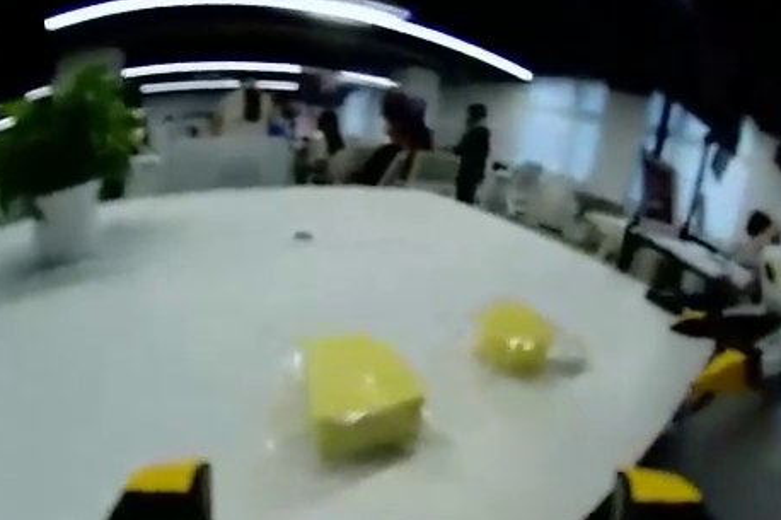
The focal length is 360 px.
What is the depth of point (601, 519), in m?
0.19
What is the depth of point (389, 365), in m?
0.25
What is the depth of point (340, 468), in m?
0.21
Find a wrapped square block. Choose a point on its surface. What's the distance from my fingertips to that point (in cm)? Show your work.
Where the fingertips would meet: pixel (407, 440), depth ≈ 12.4 cm
Wrapped square block: pixel (360, 394), depth ≈ 22.1 cm
Ahead = object depth − fingertip depth = 22.1 − 12.4 = 9.7 cm
Right of the fingertips ≈ -3.1 cm
Down from the fingertips ≈ 0.8 cm
Straight-line distance = √(ahead² + right² + down²) = √(9.7² + (-3.1)² + 0.8²) = 10.2 cm
